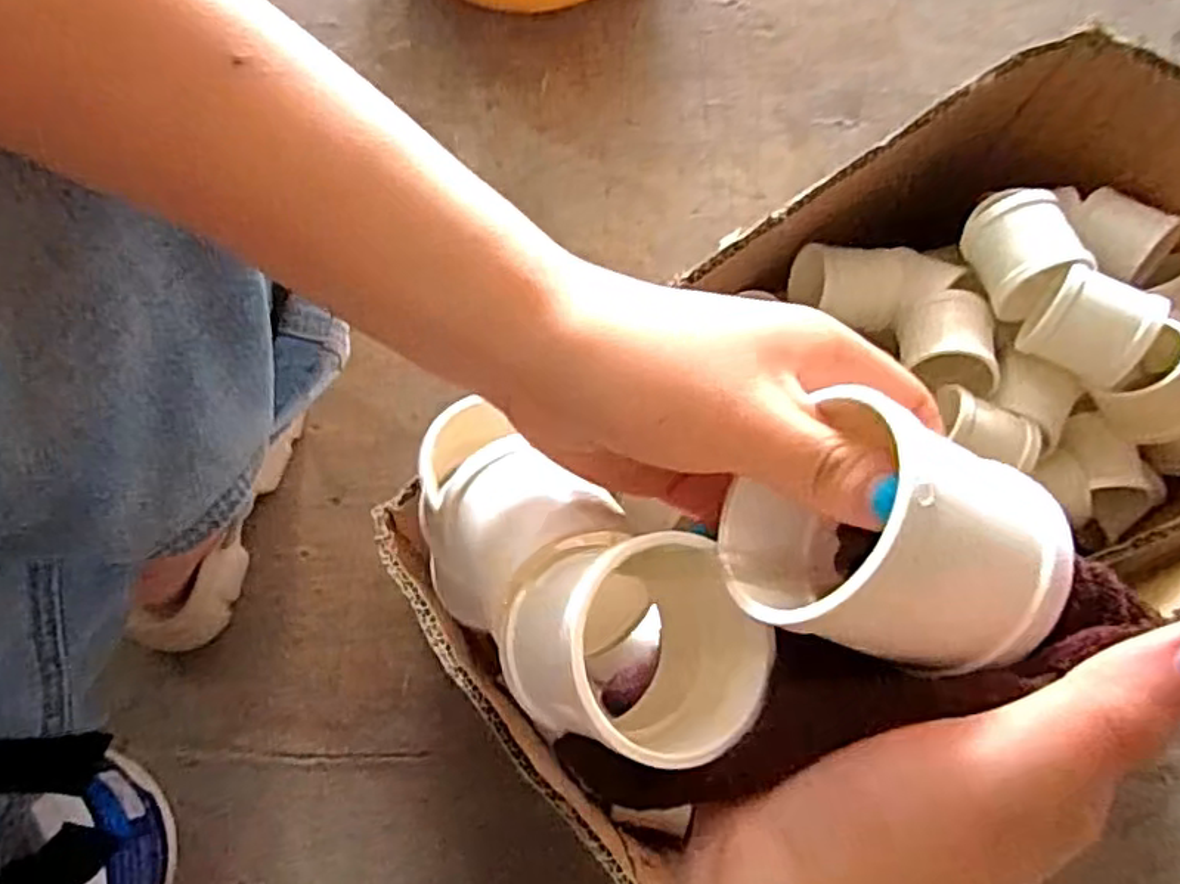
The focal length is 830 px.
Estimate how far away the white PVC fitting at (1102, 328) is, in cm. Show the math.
Opposite edges: (1022, 323), (1128, 382)
True size: about 7.1 cm
Apparent size = sqrt((1128 - 1022)^2 + (382 - 323)^2) = 121 px
Distance = focal length * true size / apparent size = 830 * 7.1 / 121 = 48.7 cm
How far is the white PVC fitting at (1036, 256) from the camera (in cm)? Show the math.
Opposite edges: (988, 197), (1050, 300)
True size: about 7.3 cm
Apparent size = sqrt((1050 - 988)^2 + (300 - 197)^2) = 120 px
Distance = focal length * true size / apparent size = 830 * 7.3 / 120 = 50.5 cm
